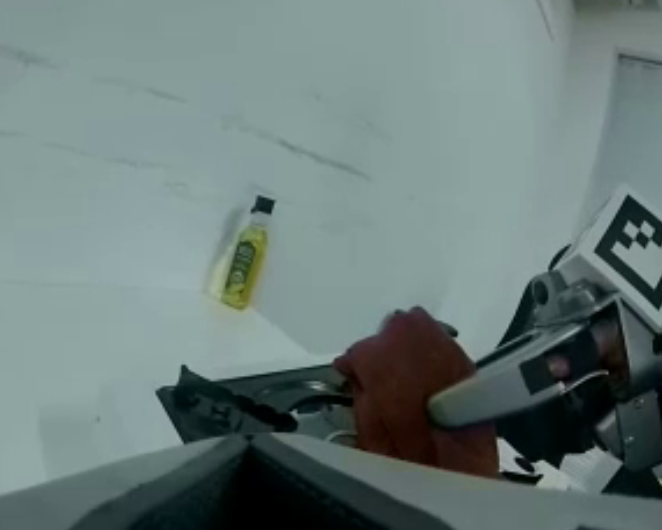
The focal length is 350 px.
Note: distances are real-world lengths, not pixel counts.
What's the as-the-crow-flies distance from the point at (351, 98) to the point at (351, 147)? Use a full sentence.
The direct distance between the point at (351, 98) and the point at (351, 147) works out to 109 mm.

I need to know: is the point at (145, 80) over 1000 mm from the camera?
nope

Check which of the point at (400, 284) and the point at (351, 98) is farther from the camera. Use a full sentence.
Of the point at (400, 284) and the point at (351, 98), the more remote from the camera is the point at (400, 284).

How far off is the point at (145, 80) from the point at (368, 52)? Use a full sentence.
The point at (145, 80) lies at a distance from the point at (368, 52) of about 508 mm.

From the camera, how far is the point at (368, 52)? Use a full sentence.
The point at (368, 52) appears at a camera distance of 730 mm.

